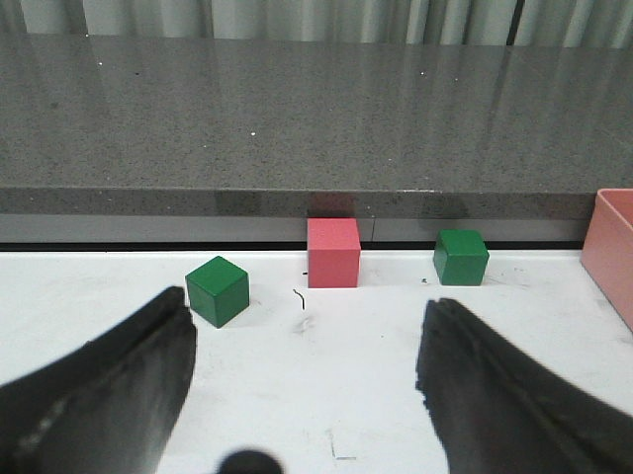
How far is the pink cube near column 332, row 237 from the pink bin near column 607, row 251 in centimetres?
About 31.7 centimetres
Tell me the width of the pink cube near column 332, row 237 in the real world. Report lengths in centimetres.
About 5.8 centimetres
Camera-to-pink cube near column 332, row 237 range in centimetres?
About 55.8 centimetres
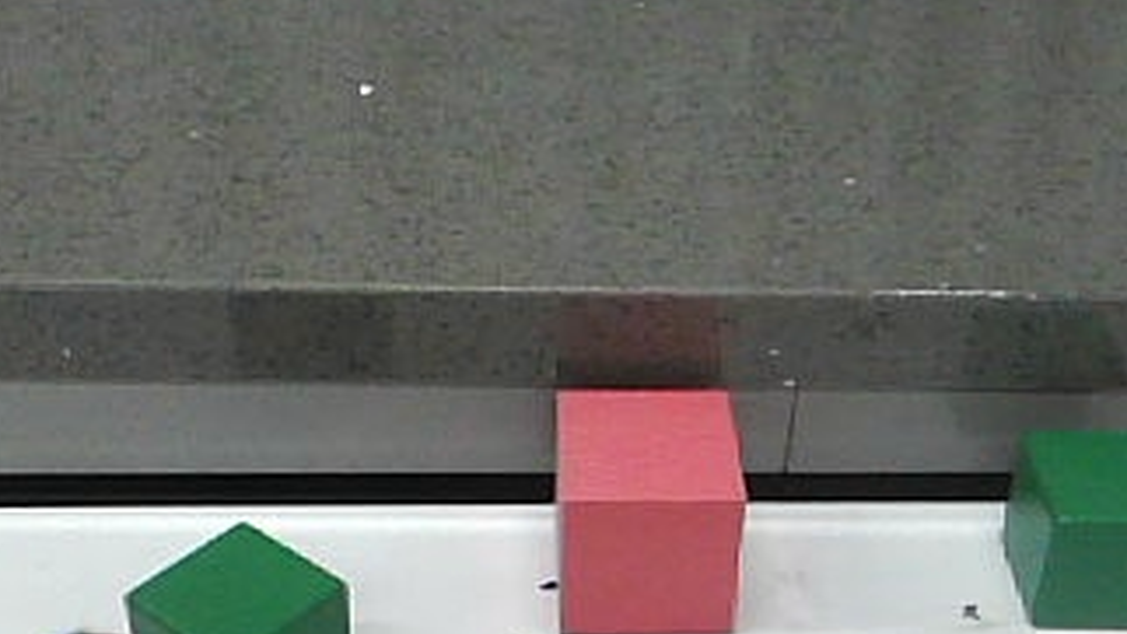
Camera-to-pink cube near column 645, row 457 range in centimetres?
About 55.8 centimetres
